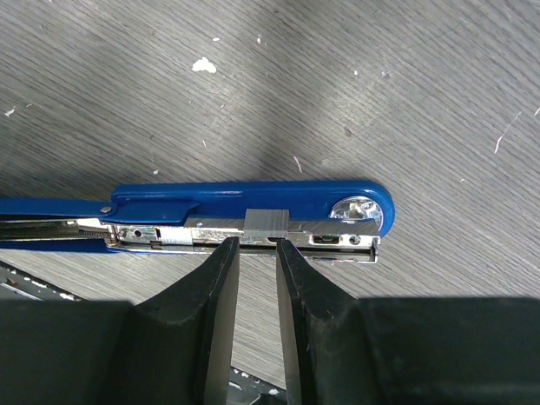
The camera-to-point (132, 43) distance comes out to 15.0 centimetres.
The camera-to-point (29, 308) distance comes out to 3.3 centimetres.
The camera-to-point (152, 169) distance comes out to 18.3 centimetres.
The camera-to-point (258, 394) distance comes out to 29.4 centimetres.
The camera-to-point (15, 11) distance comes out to 14.6 centimetres.
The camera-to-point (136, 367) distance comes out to 4.1 centimetres.
